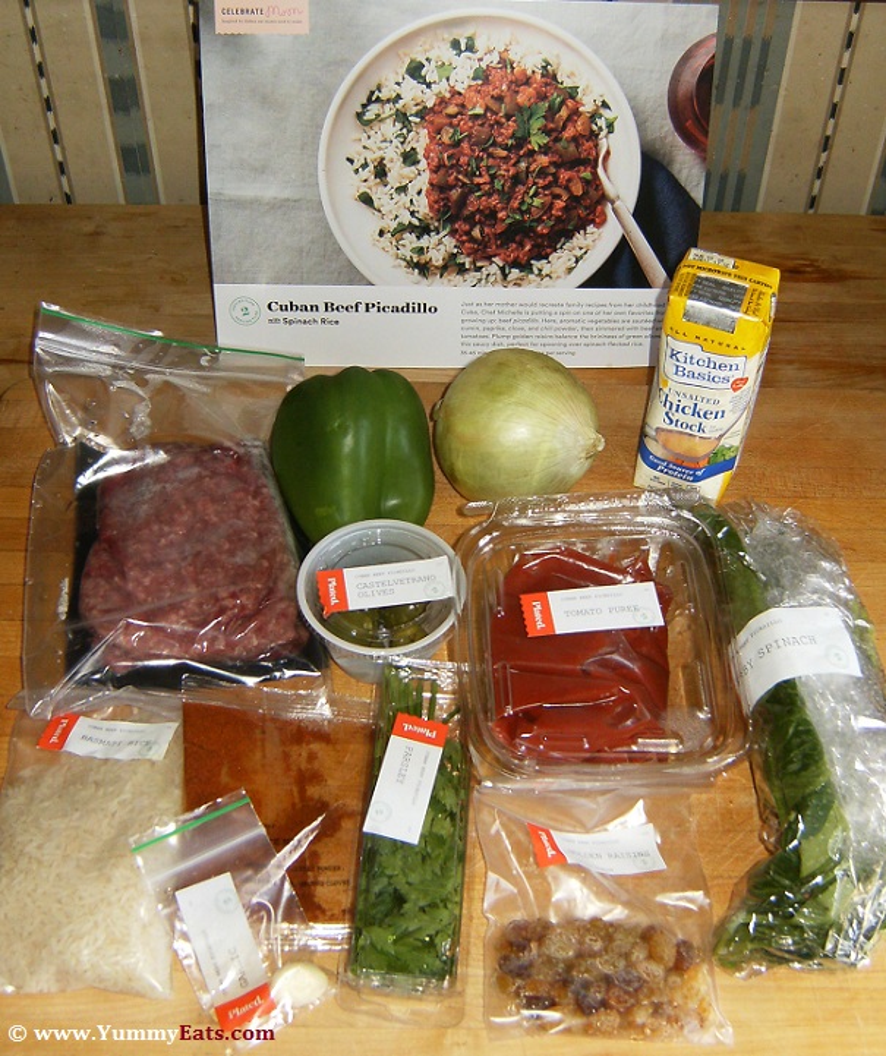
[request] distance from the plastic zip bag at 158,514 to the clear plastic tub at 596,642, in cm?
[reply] 21.6 centimetres.
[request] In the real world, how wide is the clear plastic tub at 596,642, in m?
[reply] 0.124 metres.
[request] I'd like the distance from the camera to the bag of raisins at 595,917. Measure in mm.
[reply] 633 millimetres.
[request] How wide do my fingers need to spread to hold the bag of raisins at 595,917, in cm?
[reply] 10.3 centimetres.
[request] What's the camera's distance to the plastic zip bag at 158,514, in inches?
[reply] 28.5 inches.
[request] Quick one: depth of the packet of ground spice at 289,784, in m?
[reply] 0.666 metres.
